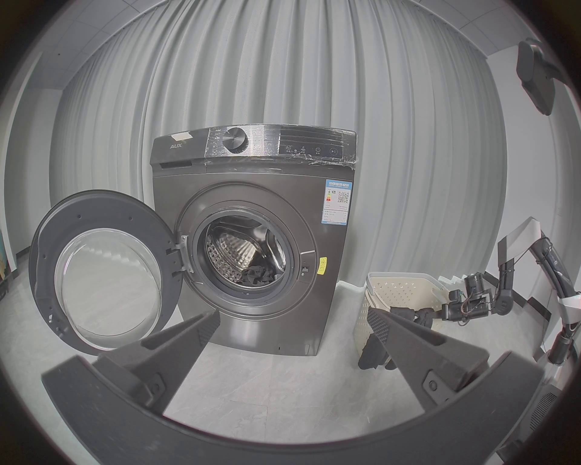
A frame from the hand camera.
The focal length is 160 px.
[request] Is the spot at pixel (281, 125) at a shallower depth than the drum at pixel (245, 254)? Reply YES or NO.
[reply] YES
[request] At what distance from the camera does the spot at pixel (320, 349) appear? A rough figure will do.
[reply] roughly 62 cm
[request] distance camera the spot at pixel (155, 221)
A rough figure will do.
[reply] roughly 34 cm
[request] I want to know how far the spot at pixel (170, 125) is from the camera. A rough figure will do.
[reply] roughly 76 cm
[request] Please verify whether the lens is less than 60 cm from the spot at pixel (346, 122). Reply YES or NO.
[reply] NO
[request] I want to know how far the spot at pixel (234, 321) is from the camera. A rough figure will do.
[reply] roughly 52 cm
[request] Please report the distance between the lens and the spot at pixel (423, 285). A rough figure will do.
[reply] roughly 62 cm
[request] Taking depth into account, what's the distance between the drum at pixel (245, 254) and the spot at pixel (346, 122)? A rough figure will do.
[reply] roughly 90 cm
